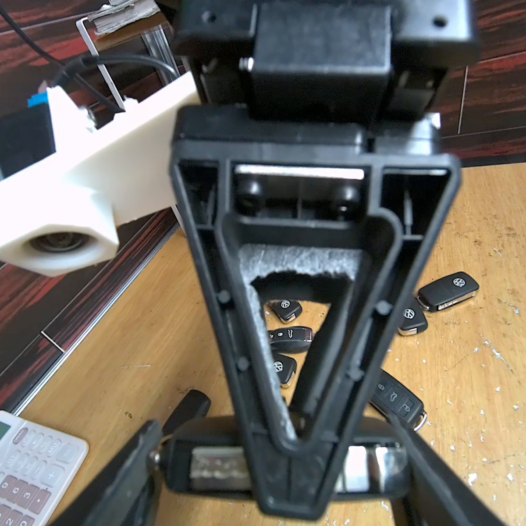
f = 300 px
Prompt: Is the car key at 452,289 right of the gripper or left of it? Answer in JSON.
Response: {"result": "right"}

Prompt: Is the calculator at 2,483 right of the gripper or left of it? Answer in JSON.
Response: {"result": "left"}

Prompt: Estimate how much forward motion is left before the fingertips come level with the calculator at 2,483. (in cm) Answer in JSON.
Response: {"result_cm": 12.6}

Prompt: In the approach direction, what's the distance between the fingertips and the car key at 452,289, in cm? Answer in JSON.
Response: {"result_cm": 23.8}

